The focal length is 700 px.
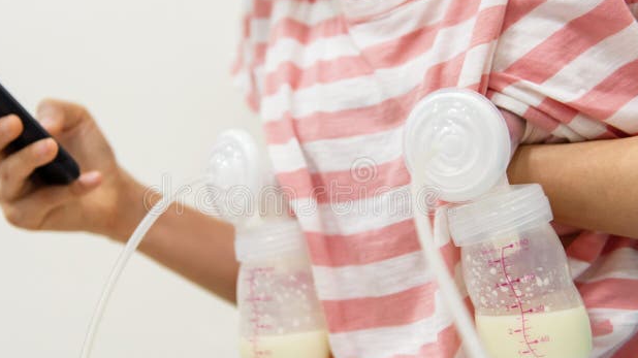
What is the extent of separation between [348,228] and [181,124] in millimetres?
388

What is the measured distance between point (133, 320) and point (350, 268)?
1.37 feet

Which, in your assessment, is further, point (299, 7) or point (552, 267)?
point (299, 7)

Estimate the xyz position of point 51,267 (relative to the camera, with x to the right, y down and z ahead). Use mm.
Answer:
(-318, 105, 822)

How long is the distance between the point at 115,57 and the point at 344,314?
0.48 m

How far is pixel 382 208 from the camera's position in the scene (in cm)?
53

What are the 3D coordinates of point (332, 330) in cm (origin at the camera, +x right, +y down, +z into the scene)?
(1, 11, 53)

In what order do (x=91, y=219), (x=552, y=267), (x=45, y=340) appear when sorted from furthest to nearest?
(x=45, y=340)
(x=91, y=219)
(x=552, y=267)

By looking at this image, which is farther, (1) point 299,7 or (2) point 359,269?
(1) point 299,7

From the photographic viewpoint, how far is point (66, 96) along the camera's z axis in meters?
0.83

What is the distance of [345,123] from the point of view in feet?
1.82

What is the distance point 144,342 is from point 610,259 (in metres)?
0.57

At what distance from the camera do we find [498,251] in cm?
42

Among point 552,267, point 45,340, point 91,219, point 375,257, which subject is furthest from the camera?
point 45,340

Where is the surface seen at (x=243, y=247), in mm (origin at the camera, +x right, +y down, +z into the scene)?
(-57, 51, 525)

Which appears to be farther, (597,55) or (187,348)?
(187,348)

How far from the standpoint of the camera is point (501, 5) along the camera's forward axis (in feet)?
1.54

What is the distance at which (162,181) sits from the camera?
85 centimetres

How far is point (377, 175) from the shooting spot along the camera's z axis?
536 mm

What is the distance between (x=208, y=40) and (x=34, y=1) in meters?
0.21

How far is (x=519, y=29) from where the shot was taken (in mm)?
475

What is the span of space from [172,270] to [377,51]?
300mm

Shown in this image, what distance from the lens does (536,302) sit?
0.42 metres
